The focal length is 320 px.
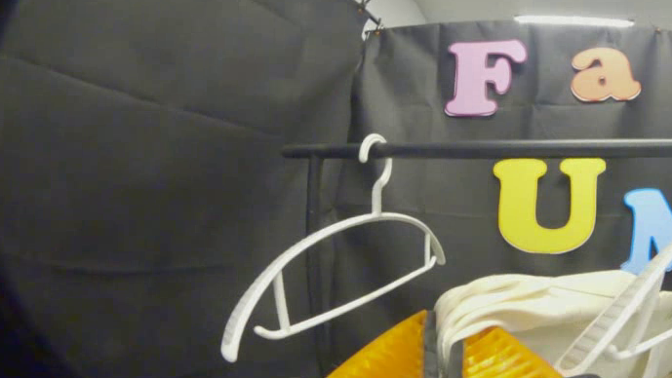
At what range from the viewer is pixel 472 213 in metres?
0.838

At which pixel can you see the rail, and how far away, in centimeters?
(577,147), 20.1 centimeters

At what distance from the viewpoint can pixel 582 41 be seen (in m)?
0.707

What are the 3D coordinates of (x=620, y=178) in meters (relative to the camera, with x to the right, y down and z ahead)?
(0.733, -0.008, 0.564)

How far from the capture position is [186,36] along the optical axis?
2.088ft

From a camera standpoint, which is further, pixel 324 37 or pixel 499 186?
pixel 324 37

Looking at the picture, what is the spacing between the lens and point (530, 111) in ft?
2.585

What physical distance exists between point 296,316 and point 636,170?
1.082m

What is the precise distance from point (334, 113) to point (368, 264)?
0.589 metres

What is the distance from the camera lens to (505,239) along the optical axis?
2.504 ft

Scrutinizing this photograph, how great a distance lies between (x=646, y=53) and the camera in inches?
20.65

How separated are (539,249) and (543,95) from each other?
55.1 centimetres

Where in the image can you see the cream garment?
(558, 316)

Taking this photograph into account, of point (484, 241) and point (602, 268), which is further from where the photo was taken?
point (484, 241)

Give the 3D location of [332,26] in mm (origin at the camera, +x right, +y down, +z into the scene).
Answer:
(-58, -692, 1056)

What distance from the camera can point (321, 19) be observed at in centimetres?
101.3

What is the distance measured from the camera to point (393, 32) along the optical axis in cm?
113.7

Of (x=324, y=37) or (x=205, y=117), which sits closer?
(x=205, y=117)

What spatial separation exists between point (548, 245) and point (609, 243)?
17.4 centimetres
